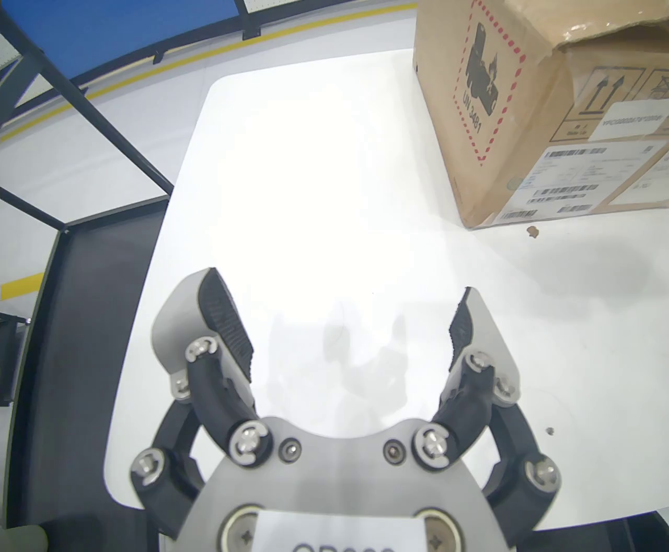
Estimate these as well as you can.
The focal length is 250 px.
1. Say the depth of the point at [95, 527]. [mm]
383mm
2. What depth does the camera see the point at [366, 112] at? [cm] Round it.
34cm
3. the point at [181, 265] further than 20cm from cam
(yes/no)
yes
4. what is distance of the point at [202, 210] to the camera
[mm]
311mm
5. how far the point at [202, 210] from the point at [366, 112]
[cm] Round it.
25cm
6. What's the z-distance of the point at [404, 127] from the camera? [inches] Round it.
12in
